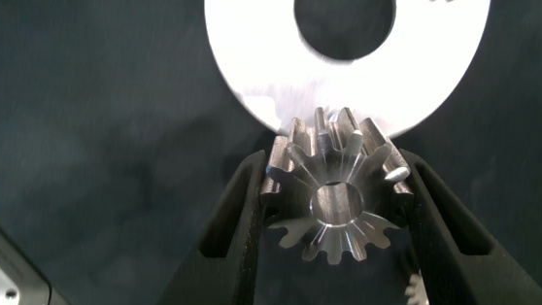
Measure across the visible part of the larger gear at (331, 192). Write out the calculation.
Physical span ≈ 5.6 cm
Endpoints: (303, 258), (363, 121)
Apparent span = √((363 - 303)² + (258 - 121)²) = 150 px
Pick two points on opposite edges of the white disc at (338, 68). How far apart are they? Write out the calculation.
Physical span ≈ 12.7 cm
Endpoints: (220, 68), (466, 68)
Apparent span = 466 - 220 = 246 px
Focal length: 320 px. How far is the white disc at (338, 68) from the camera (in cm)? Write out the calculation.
Depth = focal length × physical span / apparent span = 320 × 12.7 / 246 = 16.5 cm
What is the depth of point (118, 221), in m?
0.205
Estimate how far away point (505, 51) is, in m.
0.161
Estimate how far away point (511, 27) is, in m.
0.157
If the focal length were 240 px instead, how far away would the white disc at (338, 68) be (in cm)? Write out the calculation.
Depth = focal length × physical span / apparent span = 240 × 12.7 / 246 = 12.4 cm
